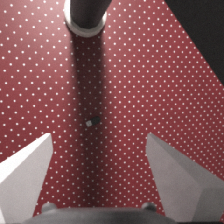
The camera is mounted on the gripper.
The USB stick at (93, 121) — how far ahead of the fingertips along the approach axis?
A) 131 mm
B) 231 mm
B)
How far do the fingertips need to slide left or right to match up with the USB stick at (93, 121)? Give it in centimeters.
1.5 cm left
